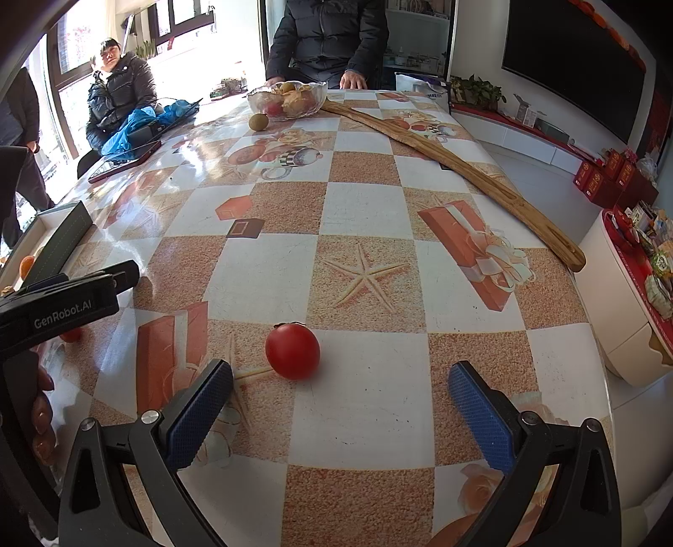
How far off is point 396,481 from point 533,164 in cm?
238.1

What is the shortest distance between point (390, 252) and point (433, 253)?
28 mm

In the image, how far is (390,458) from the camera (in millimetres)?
89

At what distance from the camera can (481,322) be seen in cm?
12.6

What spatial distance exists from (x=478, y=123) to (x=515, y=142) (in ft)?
1.22

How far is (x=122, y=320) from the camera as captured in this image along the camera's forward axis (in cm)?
12.4

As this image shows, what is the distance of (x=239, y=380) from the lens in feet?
0.36

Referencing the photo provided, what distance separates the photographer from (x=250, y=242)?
6.36 inches

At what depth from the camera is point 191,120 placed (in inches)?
15.23

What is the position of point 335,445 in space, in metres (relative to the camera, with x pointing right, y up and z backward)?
(-0.002, -0.065, -0.093)

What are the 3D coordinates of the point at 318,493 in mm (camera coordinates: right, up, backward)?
(-8, -83, -80)

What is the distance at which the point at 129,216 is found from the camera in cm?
19.1

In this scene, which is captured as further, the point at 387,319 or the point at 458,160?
the point at 458,160

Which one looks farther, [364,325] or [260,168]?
[260,168]

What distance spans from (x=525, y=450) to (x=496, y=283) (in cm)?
11.4

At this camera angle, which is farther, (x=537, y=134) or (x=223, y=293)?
(x=537, y=134)

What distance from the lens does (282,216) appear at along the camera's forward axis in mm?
176
